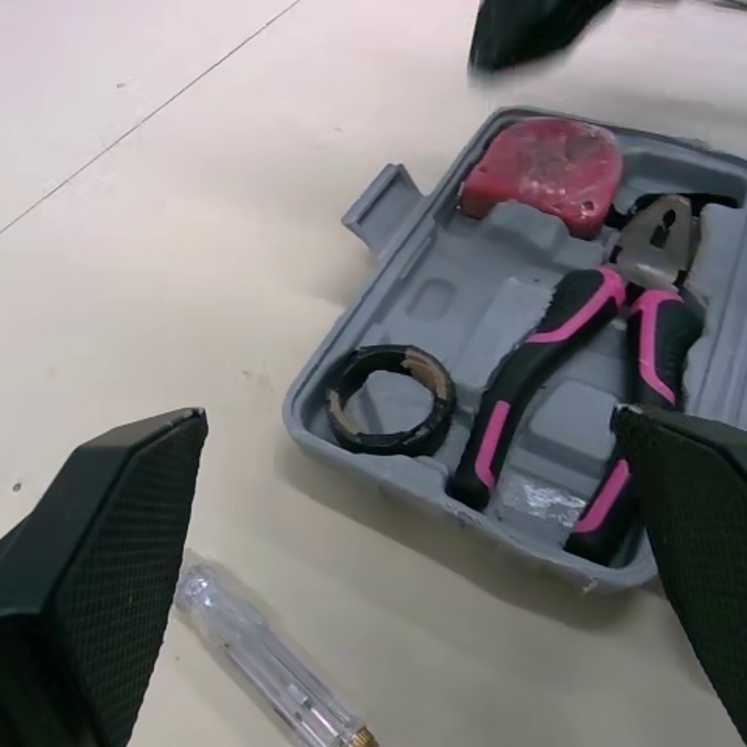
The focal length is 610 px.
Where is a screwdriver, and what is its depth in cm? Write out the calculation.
Location: (221, 618)
Edge pixels: (249, 681), (286, 646)
Span in the image = √((286 - 249)² + (681 - 646)²) = 51 px
True span ≈ 1.3 cm
Distance = focal length × true span / span in the image = 610 × 1.3 / 51 = 15.5 cm
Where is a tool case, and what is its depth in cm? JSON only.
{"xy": [461, 287], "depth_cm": 23.7}
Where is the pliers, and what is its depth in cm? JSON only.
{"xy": [654, 252], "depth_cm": 23.2}
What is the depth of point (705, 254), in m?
0.232
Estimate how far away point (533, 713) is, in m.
0.151
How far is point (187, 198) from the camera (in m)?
0.303
